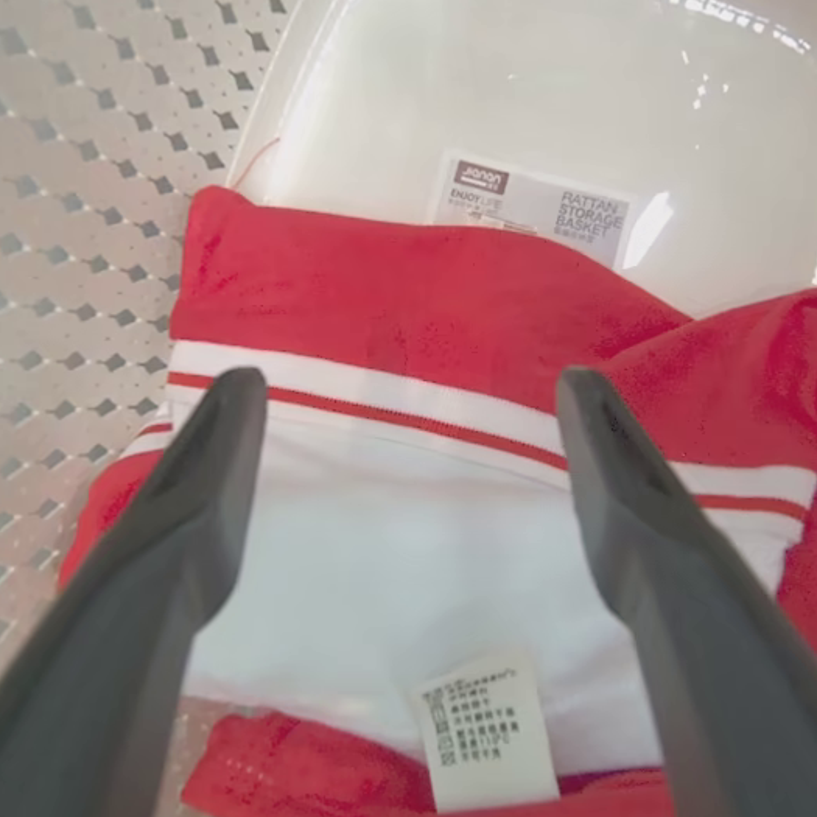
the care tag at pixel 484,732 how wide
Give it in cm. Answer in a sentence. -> The real-world width of the care tag at pixel 484,732 is close to 2.6 cm.
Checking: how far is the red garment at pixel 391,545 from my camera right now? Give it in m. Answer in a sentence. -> Relative to the camera, the red garment at pixel 391,545 sits at a depth of 0.170 m.
